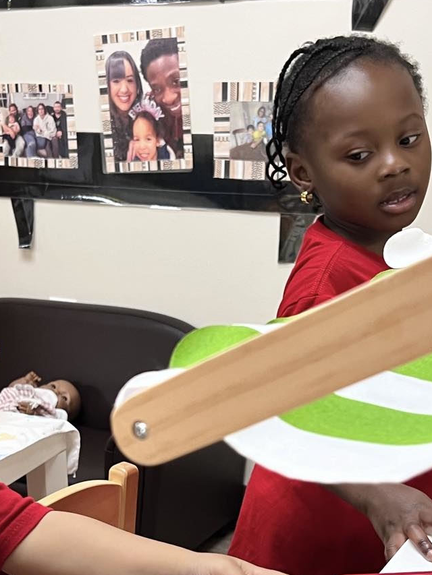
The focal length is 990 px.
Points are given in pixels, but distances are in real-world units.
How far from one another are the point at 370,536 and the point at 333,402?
0.89 metres

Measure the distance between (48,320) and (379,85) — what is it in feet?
5.68

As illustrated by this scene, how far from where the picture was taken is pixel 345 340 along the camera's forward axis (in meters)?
0.30

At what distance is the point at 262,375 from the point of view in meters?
0.31

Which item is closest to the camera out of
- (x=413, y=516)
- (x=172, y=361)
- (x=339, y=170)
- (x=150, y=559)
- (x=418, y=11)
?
(x=172, y=361)

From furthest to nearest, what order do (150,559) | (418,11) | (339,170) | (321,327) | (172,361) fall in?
(418,11), (339,170), (150,559), (172,361), (321,327)

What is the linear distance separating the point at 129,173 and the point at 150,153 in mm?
88

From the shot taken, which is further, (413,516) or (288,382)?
(413,516)

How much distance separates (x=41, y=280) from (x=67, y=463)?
103 cm

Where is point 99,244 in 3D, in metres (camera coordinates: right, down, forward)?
(-0.33, -0.12, 2.86)

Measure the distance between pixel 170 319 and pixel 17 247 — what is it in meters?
0.61

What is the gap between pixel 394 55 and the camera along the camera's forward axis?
145 cm

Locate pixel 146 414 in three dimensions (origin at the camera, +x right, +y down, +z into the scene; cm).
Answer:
(-2, 4, 32)

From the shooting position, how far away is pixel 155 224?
9.07 ft

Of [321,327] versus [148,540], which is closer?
[321,327]

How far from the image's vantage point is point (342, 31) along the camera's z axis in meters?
2.45

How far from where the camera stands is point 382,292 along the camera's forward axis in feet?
0.96

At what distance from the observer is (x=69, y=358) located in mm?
2852

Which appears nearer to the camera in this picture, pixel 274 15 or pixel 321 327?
pixel 321 327

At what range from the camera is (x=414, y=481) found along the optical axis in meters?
1.27

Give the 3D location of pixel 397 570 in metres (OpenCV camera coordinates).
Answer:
(0.17, 0.26, 0.90)

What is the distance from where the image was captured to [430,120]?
92.6 inches

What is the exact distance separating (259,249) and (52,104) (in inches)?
29.2
